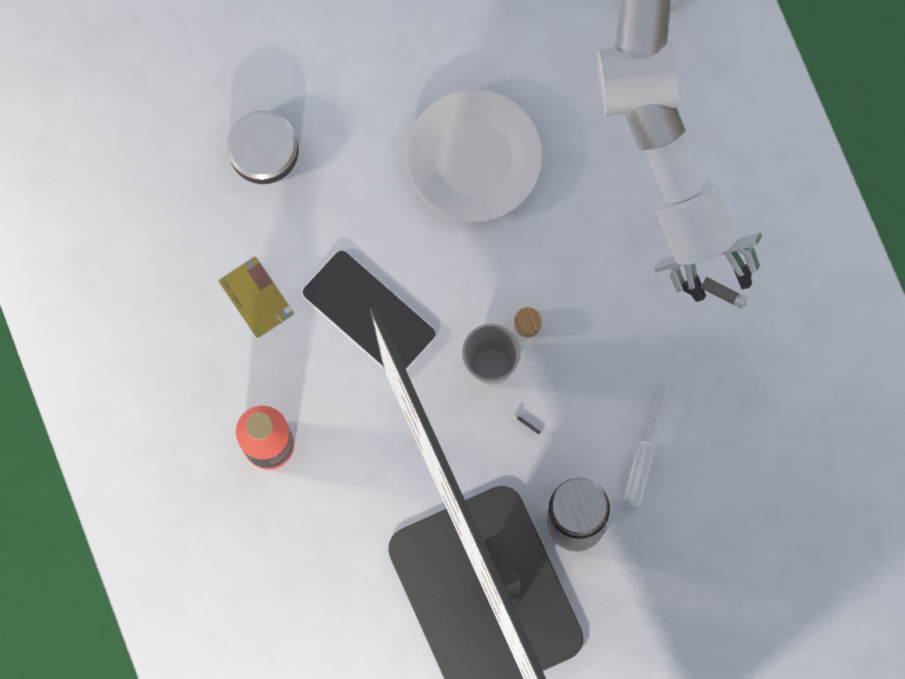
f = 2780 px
1. Report the depth value at the spot at pixel (406,542). Tell me briefly.
327 centimetres from the camera.
2. Depth reading at the cup located at (491,354)? Tell me briefly.
Estimated at 332 centimetres.
3. Is the can located at (262,147) more distant from the camera than 200 centimetres? True or false?
true
4. Estimate the real-world distance between the can located at (262,147) and the bottle located at (265,437). Tell me briefly.
Just about 38 centimetres.
5. Quick one: depth of the bottle located at (265,437)? Answer in a sentence.
It's 317 centimetres away.
6. Depth estimate for the cylinder located at (528,322), please. Tell me briefly.
330 centimetres, roughly.
7. Compute the depth of the spot at pixel (363,329) in camera coordinates. Tell me briefly.
Depth: 332 centimetres.
8. How far is the spot at pixel (120,483) from where the picture was taken? Tell me briefly.
Close to 330 centimetres.
